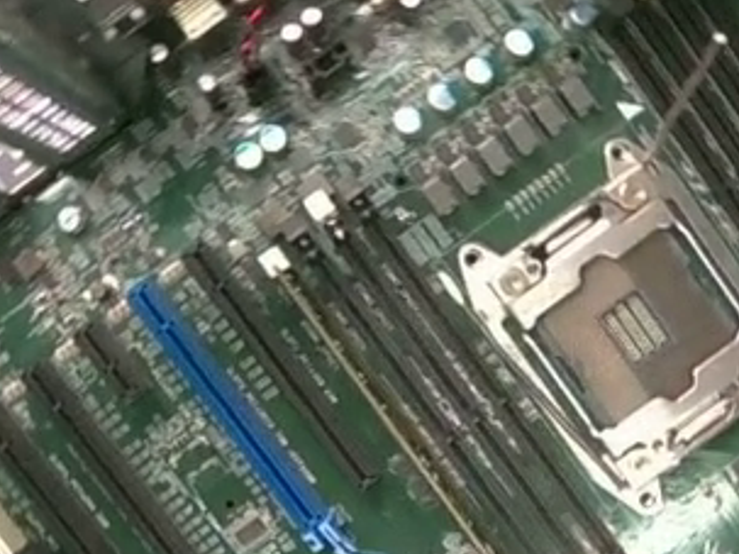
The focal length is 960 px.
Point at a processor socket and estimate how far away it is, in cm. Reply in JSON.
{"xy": [625, 308], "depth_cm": 30.1}
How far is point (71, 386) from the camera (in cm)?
29.8
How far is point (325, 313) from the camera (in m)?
0.299
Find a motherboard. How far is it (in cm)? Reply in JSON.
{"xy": [489, 296], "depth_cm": 30.0}
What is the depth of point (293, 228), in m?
0.279
